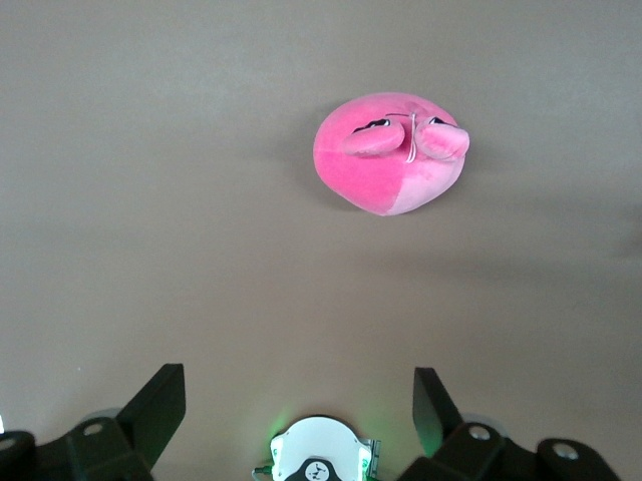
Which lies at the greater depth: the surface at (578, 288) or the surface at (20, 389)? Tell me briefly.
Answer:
Probably the surface at (20, 389).
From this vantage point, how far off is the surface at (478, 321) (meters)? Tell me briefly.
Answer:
0.616m, roughly.
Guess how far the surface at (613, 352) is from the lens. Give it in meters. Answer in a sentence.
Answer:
I'd estimate 0.609m.
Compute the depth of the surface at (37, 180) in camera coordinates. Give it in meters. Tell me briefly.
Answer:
0.624m or so.
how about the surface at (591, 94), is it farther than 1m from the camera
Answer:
No.
